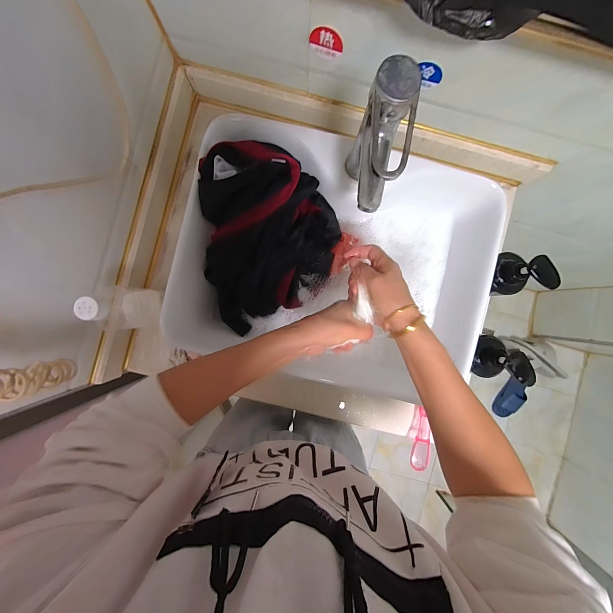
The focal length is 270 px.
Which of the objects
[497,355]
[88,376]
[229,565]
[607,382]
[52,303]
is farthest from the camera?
[607,382]

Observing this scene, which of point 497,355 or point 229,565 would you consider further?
point 497,355

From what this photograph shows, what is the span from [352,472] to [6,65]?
52.9 cm

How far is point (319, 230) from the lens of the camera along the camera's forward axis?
47.2 cm

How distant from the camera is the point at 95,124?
0.360 meters

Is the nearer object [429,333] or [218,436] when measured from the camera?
[429,333]

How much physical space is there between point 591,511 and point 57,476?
1938 mm

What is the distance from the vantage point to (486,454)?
25.6cm

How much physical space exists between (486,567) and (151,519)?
0.251 m

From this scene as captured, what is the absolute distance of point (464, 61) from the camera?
1.176 feet

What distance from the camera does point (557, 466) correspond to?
4.424 ft

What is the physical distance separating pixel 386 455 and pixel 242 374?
129.2 centimetres

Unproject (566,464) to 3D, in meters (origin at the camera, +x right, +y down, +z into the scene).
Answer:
(1.280, 0.778, 1.332)

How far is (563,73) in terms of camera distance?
0.355 m

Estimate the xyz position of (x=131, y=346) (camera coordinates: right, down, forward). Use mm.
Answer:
(-348, 80, 539)

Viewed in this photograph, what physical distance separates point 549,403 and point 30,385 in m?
1.914

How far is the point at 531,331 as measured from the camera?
4.384 feet

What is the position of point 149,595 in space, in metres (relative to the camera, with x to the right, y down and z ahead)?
(-0.090, 0.166, 0.155)

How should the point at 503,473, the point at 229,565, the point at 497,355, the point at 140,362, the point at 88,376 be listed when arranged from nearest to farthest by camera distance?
the point at 229,565 → the point at 503,473 → the point at 497,355 → the point at 88,376 → the point at 140,362

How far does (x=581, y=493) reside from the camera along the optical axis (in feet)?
4.114

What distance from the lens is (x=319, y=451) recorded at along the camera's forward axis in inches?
12.31

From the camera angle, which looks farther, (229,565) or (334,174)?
(334,174)

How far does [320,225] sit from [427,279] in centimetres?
21.7
